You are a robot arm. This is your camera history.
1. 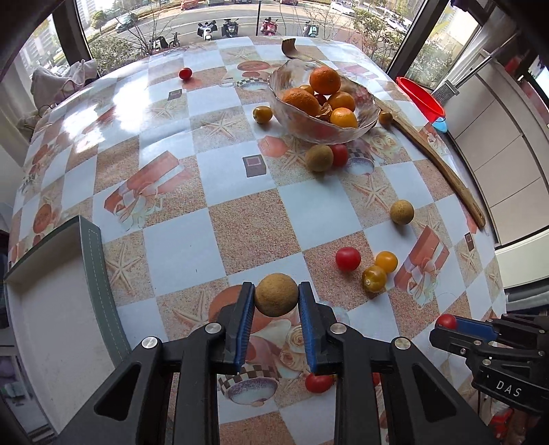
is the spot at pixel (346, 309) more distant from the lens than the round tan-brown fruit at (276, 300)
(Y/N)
Y
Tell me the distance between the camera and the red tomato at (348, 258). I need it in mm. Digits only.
168
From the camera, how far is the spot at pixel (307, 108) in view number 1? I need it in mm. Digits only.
168
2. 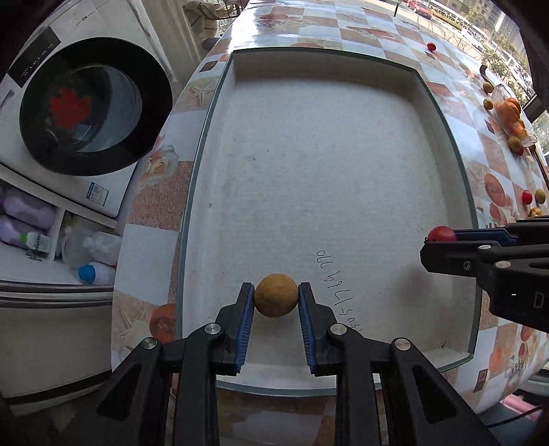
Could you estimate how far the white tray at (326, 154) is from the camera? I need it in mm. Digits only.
159
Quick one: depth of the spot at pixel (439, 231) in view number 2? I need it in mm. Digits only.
104
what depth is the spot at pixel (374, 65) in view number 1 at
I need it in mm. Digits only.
315
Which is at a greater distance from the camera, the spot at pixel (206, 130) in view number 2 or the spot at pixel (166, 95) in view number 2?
spot at pixel (166, 95) in view number 2
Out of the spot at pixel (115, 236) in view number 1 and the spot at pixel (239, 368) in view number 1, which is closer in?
spot at pixel (239, 368) in view number 1
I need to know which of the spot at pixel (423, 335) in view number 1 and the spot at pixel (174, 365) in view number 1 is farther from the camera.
spot at pixel (423, 335) in view number 1
